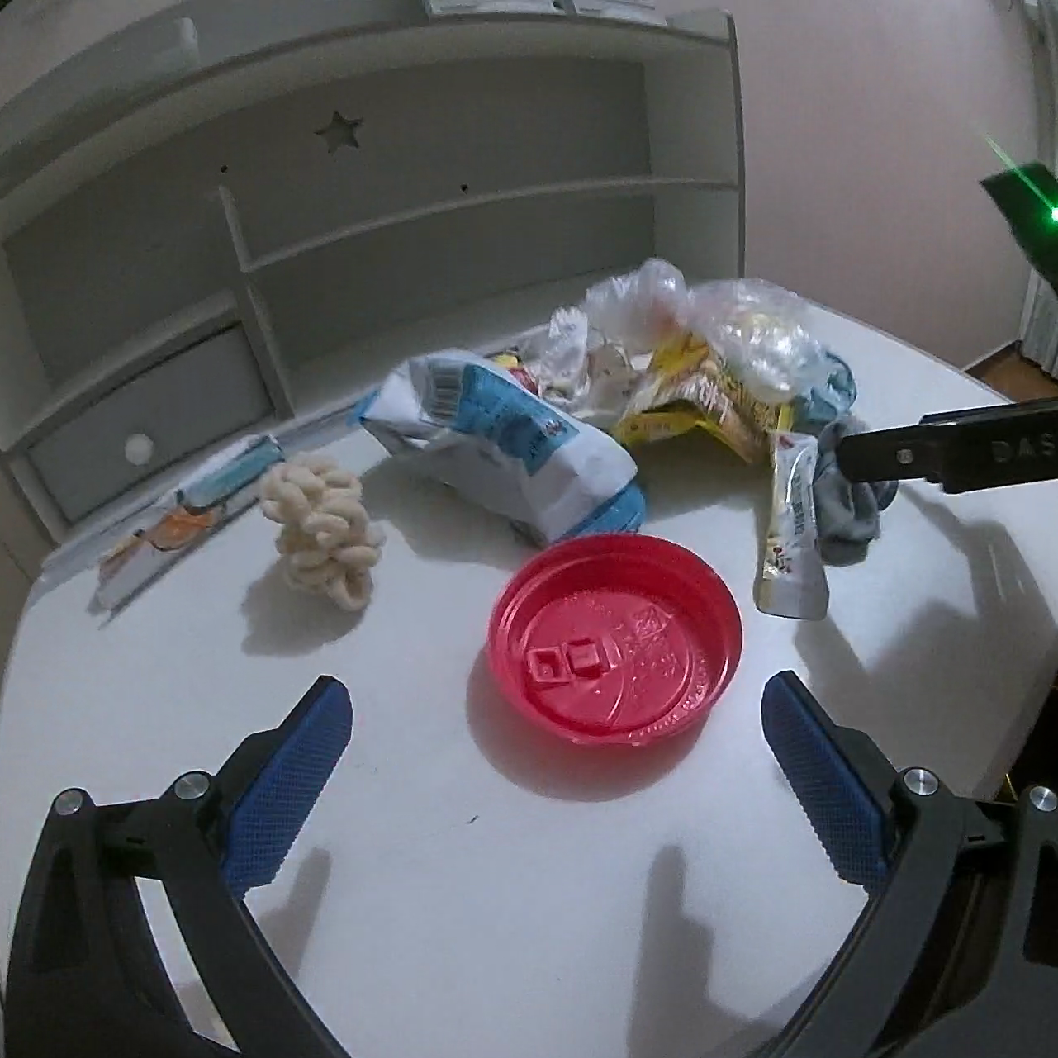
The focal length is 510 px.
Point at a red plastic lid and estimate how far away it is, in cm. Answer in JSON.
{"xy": [615, 635], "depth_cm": 18.5}
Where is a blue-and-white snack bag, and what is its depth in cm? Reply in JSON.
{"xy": [499, 445], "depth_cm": 21.0}
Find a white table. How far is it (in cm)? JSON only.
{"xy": [467, 891], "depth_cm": 12.3}
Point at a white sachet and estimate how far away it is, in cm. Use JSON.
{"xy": [788, 529], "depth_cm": 20.1}
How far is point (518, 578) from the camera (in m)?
0.19
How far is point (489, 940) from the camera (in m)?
0.11
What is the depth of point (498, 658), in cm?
16.5
